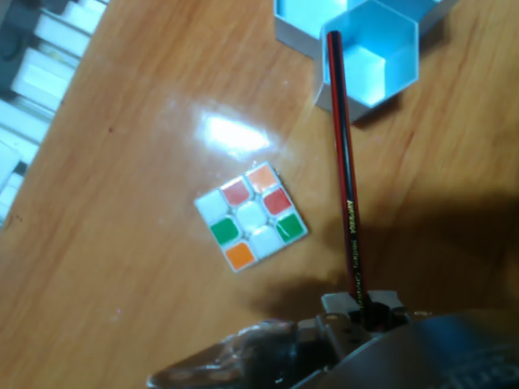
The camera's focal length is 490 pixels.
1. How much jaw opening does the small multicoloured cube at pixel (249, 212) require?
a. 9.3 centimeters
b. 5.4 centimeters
b
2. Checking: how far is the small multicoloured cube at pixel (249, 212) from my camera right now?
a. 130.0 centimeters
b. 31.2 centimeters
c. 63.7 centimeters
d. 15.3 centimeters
b
